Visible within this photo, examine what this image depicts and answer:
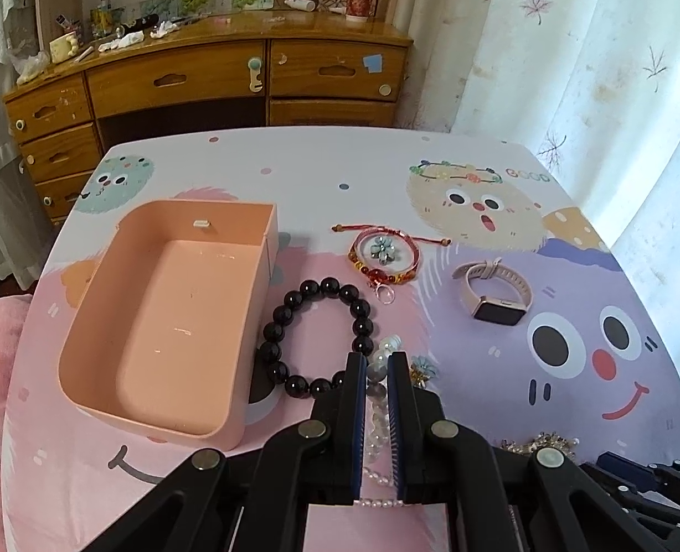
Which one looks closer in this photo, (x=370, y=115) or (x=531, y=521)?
(x=531, y=521)

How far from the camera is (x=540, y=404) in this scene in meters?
0.217

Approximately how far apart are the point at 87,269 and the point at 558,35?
70.3cm

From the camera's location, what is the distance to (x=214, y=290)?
259 mm

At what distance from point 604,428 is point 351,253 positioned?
272 mm

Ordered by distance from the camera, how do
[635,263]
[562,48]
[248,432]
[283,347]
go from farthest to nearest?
[562,48]
[635,263]
[283,347]
[248,432]

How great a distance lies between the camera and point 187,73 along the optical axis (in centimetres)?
66.0

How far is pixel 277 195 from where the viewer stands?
1.119 ft

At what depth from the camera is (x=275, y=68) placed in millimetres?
697

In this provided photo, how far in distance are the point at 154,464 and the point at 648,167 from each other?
55.4 centimetres

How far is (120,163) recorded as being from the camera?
37.0 centimetres

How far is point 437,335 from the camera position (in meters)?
0.253

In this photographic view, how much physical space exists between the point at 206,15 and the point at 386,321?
114.6 cm

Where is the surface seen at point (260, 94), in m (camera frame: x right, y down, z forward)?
(-0.206, -0.449, 0.749)

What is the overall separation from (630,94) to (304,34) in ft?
2.207

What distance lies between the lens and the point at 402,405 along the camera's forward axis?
3.39 inches

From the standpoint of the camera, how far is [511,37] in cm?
39.0

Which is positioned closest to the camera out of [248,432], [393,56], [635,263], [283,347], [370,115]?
[248,432]

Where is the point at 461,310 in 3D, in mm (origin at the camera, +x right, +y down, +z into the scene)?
(101, 28, 270)

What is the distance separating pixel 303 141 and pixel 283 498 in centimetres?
42.3

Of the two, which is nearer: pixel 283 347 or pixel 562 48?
pixel 283 347

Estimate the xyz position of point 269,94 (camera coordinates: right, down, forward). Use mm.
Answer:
(-184, -451, 752)

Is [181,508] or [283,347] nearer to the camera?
[181,508]
